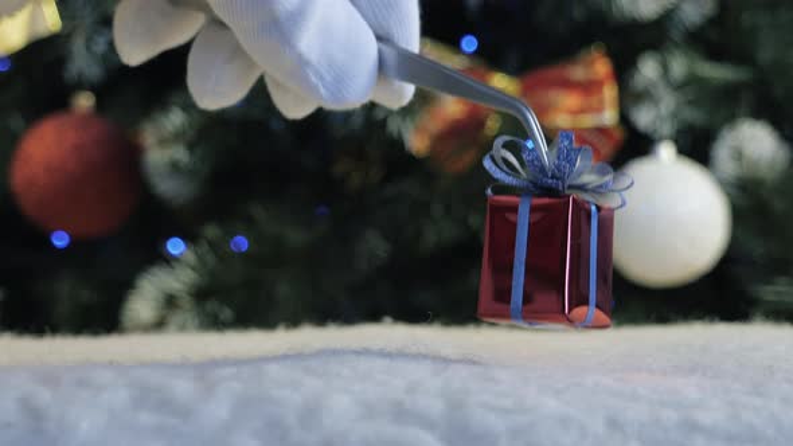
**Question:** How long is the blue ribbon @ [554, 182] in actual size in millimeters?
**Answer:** 51 mm

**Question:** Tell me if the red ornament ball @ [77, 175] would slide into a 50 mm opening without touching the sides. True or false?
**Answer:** false

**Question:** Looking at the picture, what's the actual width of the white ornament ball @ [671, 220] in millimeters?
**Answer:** 53 mm

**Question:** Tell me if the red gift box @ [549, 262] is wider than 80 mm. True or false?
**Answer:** false

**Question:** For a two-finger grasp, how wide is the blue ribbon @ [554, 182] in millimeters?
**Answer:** 36 mm

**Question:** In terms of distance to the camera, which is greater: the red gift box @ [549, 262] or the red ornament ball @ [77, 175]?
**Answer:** the red ornament ball

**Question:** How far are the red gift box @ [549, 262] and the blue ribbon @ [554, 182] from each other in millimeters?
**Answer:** 22 mm

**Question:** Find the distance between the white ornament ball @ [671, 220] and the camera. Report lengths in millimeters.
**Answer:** 735 mm

